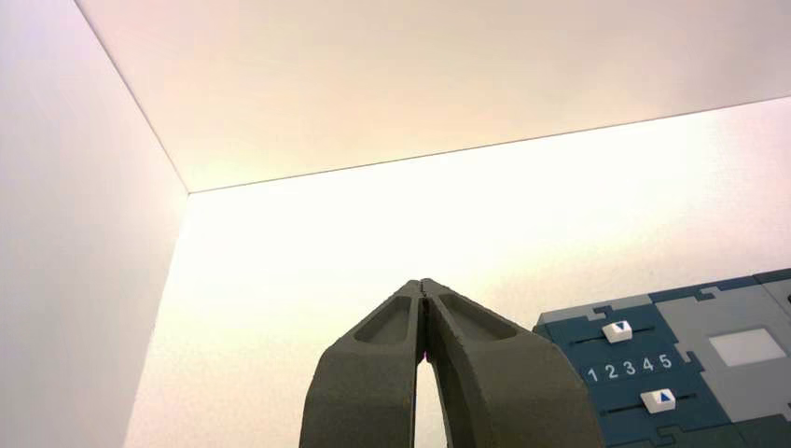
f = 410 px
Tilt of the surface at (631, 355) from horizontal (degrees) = 1°
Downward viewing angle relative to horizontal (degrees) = 49°
